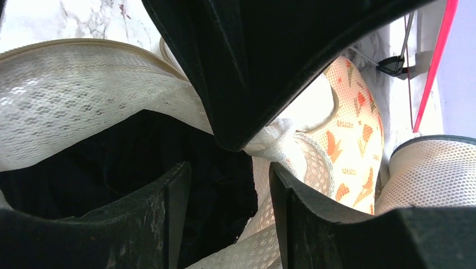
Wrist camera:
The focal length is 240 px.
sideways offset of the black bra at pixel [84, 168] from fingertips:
10.1 centimetres to the left
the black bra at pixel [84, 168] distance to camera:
16.8 centimetres
